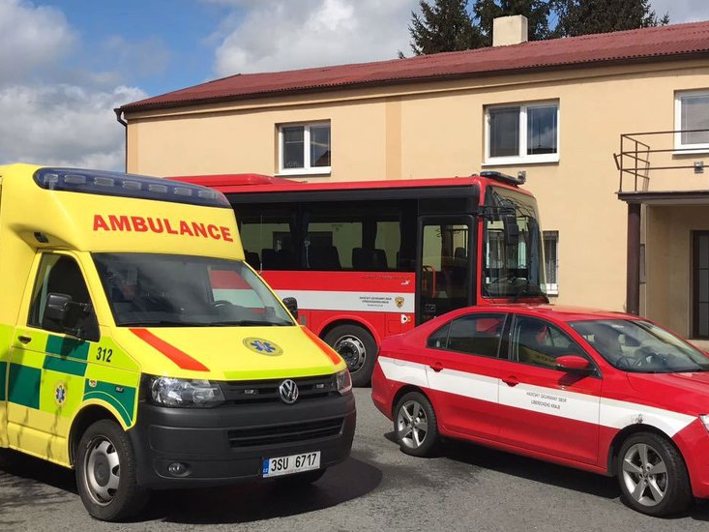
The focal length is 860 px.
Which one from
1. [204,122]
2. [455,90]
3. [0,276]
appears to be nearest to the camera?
[0,276]

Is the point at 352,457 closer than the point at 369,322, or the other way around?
the point at 352,457

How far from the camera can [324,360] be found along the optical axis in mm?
6447

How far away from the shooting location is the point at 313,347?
6612 mm

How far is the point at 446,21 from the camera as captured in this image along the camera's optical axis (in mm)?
37495

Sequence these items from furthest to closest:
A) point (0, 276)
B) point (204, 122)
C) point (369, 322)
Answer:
point (204, 122) > point (369, 322) > point (0, 276)

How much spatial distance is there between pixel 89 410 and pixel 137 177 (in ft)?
6.96

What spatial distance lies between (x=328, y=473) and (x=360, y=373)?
5.34 metres

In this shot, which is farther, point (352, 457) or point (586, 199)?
point (586, 199)

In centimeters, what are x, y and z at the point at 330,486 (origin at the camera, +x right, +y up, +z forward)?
(-20, -180, 703)

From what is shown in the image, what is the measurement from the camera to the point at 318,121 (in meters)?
20.7

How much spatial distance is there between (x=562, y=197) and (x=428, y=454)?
1041 centimetres

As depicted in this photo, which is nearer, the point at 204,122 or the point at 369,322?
the point at 369,322

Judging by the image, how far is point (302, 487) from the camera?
696 centimetres

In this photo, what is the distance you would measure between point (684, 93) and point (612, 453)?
38.6 feet

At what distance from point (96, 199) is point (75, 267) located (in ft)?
1.90

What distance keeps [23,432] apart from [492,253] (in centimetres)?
709

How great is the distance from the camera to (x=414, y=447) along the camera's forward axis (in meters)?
8.18

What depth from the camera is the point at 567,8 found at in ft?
121

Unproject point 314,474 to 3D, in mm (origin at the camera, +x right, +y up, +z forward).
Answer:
(-315, -1668, 6874)

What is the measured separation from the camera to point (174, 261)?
22.9 feet

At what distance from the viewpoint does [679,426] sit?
6007 millimetres

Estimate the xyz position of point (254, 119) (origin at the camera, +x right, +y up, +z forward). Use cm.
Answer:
(-248, 366, 2155)
